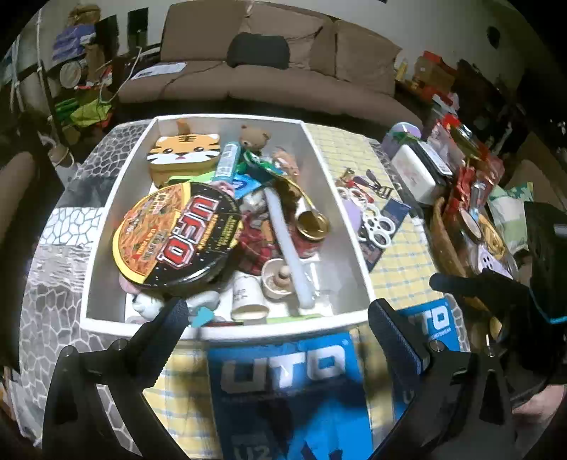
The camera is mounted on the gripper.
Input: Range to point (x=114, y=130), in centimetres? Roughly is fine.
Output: About 47 centimetres.
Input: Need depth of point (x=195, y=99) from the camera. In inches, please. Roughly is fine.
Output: About 34 inches from the camera.
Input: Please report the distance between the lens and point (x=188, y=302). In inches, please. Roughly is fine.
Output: The camera is 9 inches from point (x=188, y=302).
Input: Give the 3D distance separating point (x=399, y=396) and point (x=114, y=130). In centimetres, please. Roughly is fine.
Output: It comes to 89 centimetres.
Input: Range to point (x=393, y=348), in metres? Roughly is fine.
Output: Approximately 0.08 metres.
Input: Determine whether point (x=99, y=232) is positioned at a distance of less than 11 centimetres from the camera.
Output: no
